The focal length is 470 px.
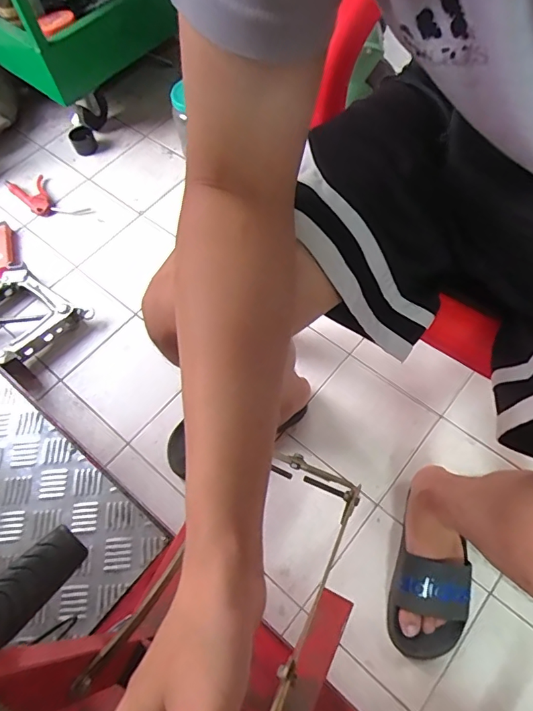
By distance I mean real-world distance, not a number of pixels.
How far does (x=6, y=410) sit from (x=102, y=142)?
785 millimetres

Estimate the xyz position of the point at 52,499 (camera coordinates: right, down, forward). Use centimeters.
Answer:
(-28.1, 18.9, 61.0)

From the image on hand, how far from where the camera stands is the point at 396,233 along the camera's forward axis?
1.386ft

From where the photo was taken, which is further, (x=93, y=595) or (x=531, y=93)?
(x=93, y=595)

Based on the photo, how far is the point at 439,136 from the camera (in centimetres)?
39.8

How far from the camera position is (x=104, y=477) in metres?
0.621

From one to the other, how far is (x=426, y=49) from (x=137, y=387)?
761 mm

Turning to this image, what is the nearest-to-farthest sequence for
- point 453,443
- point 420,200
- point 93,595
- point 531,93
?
point 531,93 → point 420,200 → point 93,595 → point 453,443

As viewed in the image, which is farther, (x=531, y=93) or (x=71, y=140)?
(x=71, y=140)

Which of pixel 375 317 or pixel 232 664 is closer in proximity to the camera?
pixel 232 664

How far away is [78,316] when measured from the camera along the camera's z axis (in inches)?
36.12

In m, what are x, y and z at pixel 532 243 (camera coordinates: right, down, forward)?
(0.201, -0.085, 0.356)

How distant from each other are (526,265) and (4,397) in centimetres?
67.5

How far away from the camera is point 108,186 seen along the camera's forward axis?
3.712 feet

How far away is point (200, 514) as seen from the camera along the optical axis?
0.812ft

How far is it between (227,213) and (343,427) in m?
0.605

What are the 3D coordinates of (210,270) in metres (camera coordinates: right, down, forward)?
(-0.035, -0.052, 0.286)

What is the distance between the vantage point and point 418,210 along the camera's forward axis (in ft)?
1.360

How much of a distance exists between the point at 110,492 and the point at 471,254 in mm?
512

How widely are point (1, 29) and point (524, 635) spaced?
144.8 centimetres

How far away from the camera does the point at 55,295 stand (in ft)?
3.101

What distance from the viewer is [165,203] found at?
114.1cm

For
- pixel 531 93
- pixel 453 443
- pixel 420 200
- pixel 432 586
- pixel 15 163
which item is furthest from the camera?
pixel 15 163
